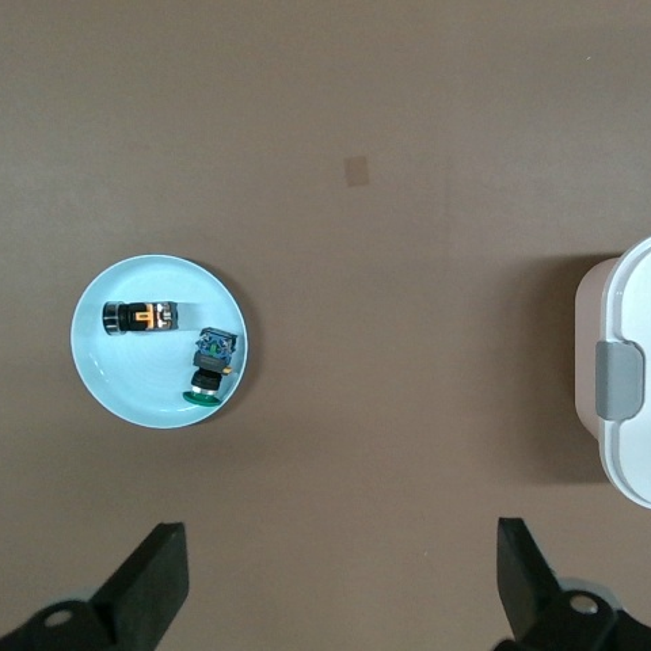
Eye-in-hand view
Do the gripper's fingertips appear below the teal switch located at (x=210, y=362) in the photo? Yes.
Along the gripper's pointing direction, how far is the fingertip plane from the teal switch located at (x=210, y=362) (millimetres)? 378 millimeters.
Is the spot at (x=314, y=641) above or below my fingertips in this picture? Below.
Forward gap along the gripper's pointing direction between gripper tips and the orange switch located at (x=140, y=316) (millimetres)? 369 millimeters.
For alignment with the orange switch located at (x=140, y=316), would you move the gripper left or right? Left.
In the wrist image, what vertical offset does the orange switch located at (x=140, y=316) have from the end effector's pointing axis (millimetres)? Up 45 millimeters.
